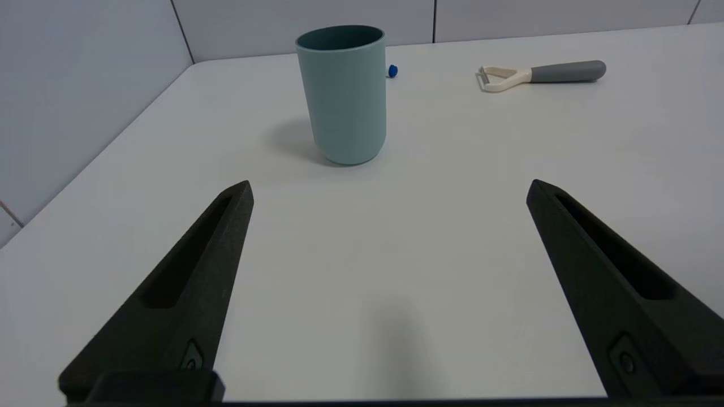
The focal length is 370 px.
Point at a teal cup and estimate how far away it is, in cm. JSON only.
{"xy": [340, 51], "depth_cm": 26.2}
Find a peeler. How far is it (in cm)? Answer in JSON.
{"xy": [584, 71], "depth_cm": 42.9}
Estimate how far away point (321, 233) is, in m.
0.273
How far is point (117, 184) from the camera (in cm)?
34.6
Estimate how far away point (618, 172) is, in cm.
30.3
